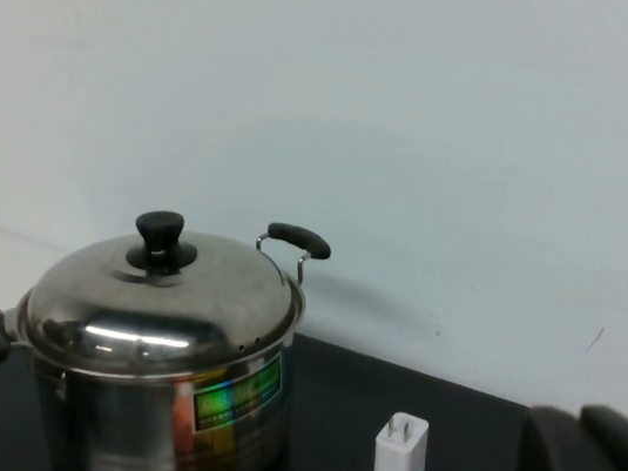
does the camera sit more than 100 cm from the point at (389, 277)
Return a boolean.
False
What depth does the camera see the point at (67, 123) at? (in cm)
92.2 cm
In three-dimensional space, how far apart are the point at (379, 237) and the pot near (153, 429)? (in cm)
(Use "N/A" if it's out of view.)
32.9 cm
